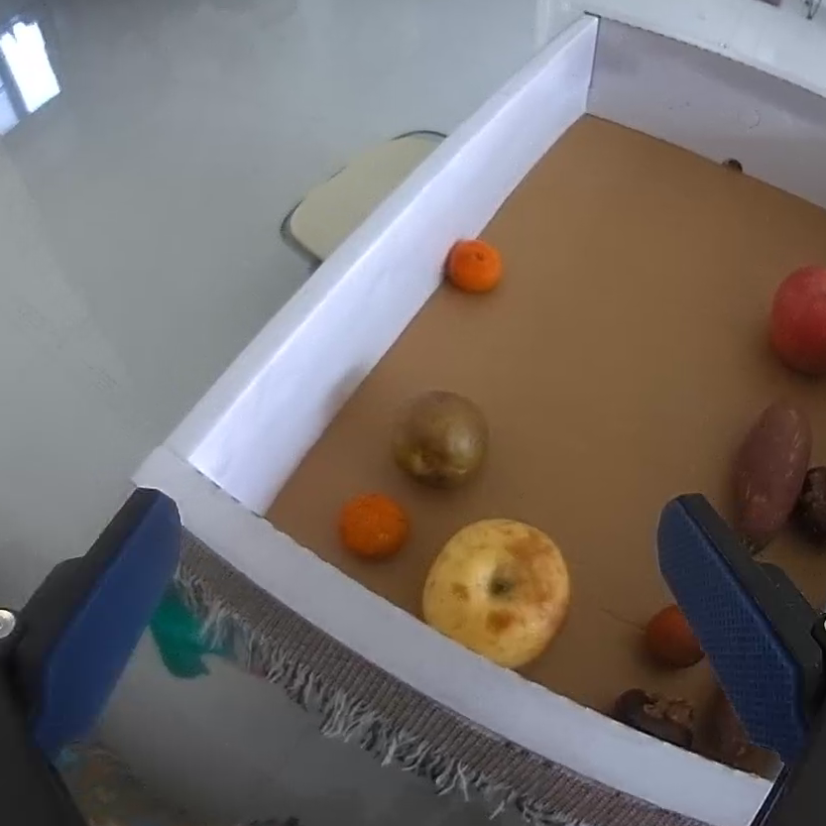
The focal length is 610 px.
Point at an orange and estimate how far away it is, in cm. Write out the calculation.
Location: (375, 526)
Edge pixels: (339, 532), (408, 520)
Apparent span = √((408 − 339)² + (532 − 520)²) = 70 px
Physical span ≈ 3.3 cm
Distance = focal length × physical span / apparent span = 610 × 3.3 / 70 = 28.8 cm
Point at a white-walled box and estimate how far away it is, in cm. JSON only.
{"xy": [232, 454], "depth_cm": 24.7}
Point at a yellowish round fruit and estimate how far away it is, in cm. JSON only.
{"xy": [497, 593], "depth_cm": 22.4}
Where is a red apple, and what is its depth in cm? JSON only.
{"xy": [821, 315], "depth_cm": 29.9}
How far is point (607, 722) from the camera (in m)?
0.150
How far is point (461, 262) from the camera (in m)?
0.372
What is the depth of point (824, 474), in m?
0.266
